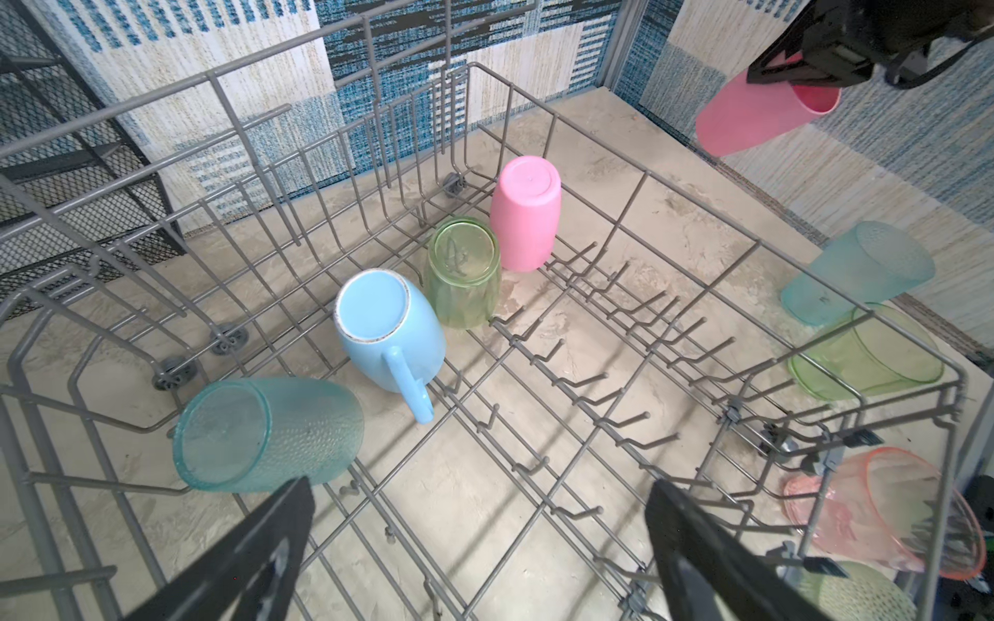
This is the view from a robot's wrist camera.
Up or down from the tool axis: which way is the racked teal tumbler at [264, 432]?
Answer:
down
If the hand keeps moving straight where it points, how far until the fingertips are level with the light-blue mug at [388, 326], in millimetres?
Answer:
155mm
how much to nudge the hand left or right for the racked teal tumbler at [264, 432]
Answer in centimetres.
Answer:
left: 12.0cm
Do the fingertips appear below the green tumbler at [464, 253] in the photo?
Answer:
yes
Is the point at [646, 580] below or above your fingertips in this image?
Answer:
below
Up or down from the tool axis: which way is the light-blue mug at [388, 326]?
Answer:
down
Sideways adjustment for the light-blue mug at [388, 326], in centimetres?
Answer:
left: 6.1cm
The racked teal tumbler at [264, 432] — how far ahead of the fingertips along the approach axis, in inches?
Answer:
3.4in
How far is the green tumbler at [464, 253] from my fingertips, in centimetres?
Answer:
22.6cm
